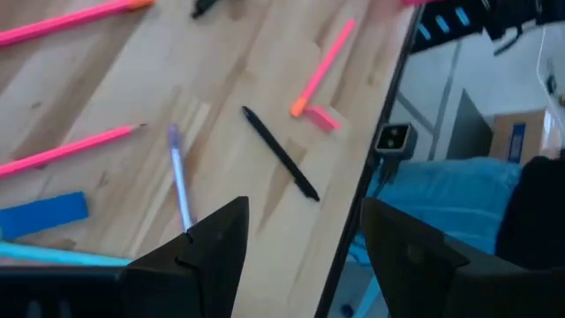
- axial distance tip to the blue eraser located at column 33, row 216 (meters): 0.08
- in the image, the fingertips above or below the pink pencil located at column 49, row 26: below
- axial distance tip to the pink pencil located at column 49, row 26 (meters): 0.14
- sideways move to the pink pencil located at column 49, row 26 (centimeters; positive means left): 19
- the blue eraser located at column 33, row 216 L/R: left
